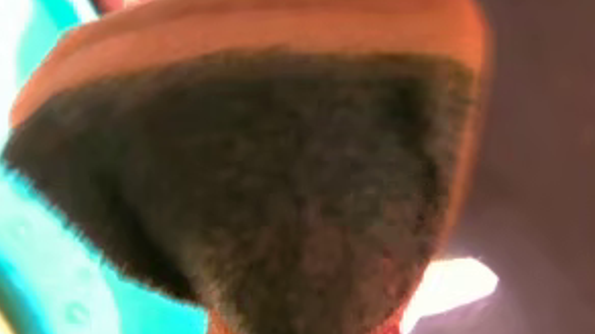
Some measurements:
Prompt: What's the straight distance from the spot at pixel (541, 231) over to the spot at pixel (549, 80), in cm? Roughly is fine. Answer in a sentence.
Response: The actual distance between the spot at pixel (541, 231) and the spot at pixel (549, 80) is close to 5 centimeters.

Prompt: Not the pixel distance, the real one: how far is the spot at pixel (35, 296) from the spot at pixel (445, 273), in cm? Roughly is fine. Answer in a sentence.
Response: A string stretched from the spot at pixel (35, 296) to the spot at pixel (445, 273) would measure 14 centimeters.

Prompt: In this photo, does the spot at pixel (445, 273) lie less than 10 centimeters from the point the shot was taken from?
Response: No

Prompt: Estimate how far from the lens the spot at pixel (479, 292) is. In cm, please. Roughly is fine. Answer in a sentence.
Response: The camera sees the spot at pixel (479, 292) at a depth of 23 centimeters.

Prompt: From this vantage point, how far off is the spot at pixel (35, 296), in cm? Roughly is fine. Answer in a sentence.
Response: The camera is separated from the spot at pixel (35, 296) by 23 centimeters.

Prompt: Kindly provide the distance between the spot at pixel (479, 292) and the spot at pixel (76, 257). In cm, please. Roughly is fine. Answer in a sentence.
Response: The distance from the spot at pixel (479, 292) to the spot at pixel (76, 257) is 14 centimeters.

